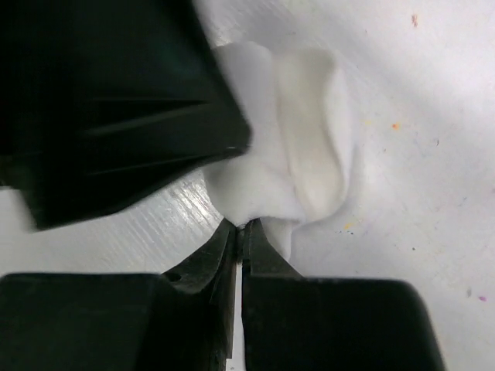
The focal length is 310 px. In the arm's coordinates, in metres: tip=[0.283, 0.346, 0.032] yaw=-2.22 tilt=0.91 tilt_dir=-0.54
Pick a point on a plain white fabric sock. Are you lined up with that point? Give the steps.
Plain white fabric sock: pixel (289, 182)
Spot straight below the gripper: (249, 218)
Gap right in the image ≈ 0.022 m
Gap up in the image ≈ 0.019 m
Image right, in the arm's axes = (cos(yaw), sin(yaw)) = (cos(-2.22), sin(-2.22)) = (-0.605, -0.797)
Image up, in the arm's axes = (-sin(yaw), cos(yaw)) = (0.797, -0.605)
Move = gap right · image right + gap up · image up = 0.022 · (-0.605, -0.797) + 0.019 · (0.797, -0.605) = (0.002, -0.029) m
Target = tip + move = (0.283, 0.346) + (0.002, -0.029) = (0.285, 0.317) m
Distance to move = √(0.002² + (-0.029)²) = 0.029 m
Lined up (within 0.02 m)? 0.029 ≥ 0.02, so no
